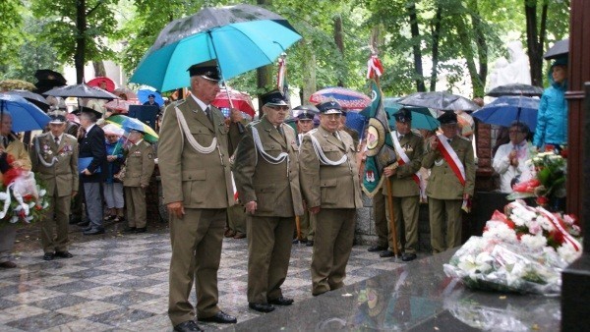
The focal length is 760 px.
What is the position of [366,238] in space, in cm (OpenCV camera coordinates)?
(112, 114, 1202)

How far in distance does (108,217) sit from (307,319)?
432 inches

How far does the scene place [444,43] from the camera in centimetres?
1466

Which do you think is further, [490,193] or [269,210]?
[490,193]

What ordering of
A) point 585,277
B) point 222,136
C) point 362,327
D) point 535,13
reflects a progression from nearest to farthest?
point 585,277 < point 362,327 < point 222,136 < point 535,13

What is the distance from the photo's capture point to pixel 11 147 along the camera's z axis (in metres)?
10.1

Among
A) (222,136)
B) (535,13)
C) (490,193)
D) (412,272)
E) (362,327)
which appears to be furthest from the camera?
(535,13)

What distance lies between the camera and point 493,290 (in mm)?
4879

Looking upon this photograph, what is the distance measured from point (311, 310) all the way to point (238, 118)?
2463mm

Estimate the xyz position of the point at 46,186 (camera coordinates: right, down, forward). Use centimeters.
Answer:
(-339, 28, 1043)

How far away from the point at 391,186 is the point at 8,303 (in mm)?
5431

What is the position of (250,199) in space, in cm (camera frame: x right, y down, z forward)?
(-42, 32, 720)

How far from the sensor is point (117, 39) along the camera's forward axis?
65.7 feet

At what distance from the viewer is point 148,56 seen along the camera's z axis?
248 inches

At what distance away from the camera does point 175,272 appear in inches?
253

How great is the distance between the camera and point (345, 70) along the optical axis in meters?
19.4

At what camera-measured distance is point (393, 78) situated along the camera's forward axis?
581 inches

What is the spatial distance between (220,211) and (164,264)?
375 cm

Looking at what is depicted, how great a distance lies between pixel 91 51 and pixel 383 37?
7.54 metres

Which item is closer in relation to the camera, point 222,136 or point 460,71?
point 222,136

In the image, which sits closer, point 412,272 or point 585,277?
point 585,277

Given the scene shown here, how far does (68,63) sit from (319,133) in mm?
12825

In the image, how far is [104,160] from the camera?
13273 millimetres
